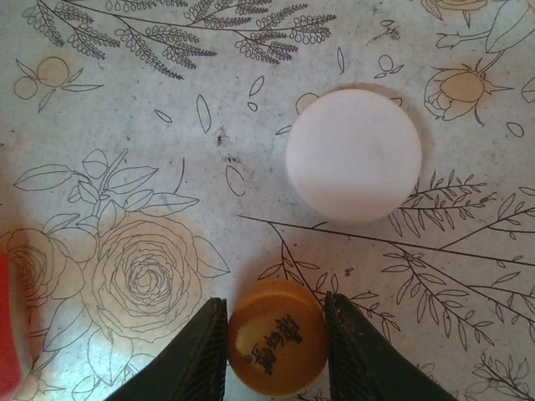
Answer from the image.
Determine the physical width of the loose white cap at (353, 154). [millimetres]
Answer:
It measures about 39 millimetres.
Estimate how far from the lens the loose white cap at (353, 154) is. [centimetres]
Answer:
It's 9.3 centimetres away.
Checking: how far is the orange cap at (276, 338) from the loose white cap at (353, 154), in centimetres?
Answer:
They're about 5.5 centimetres apart.
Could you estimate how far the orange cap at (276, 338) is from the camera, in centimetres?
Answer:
Estimated at 8.7 centimetres.
